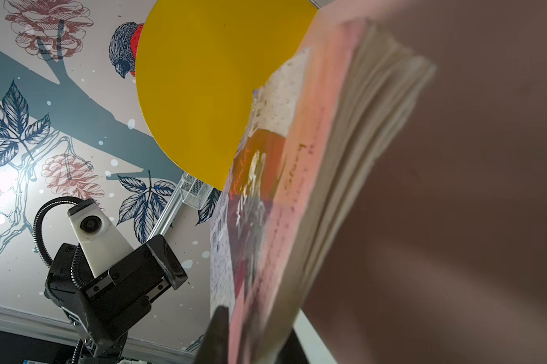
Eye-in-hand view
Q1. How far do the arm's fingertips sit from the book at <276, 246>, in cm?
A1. Approximately 2.8 centimeters

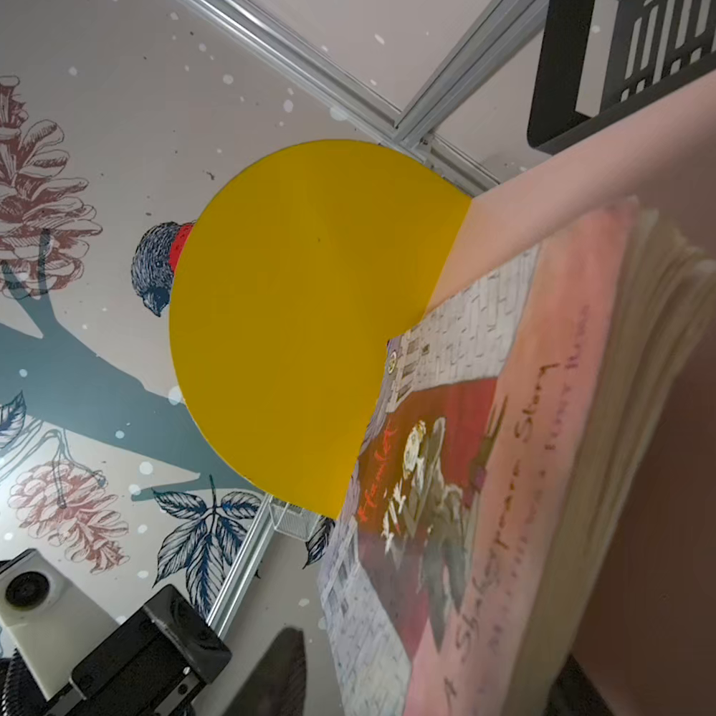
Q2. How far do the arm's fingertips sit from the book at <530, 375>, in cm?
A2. Approximately 5.7 centimeters

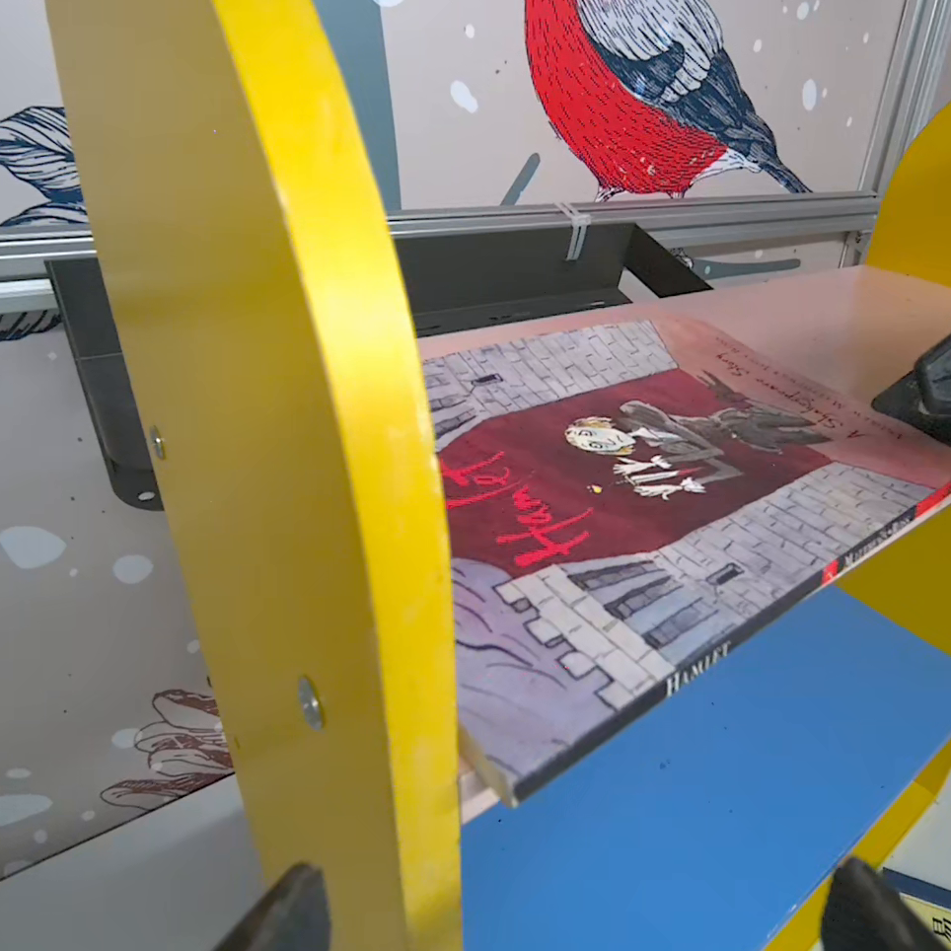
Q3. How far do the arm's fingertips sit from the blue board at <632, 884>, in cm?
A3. Approximately 32.3 centimeters

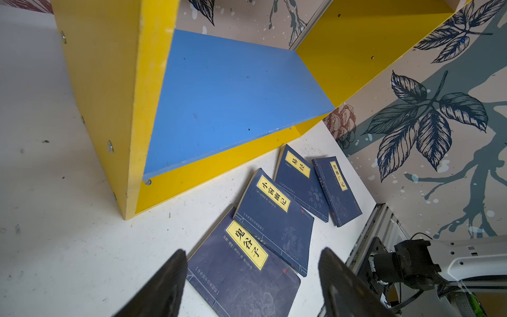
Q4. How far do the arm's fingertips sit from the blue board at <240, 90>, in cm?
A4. Approximately 25.4 centimeters

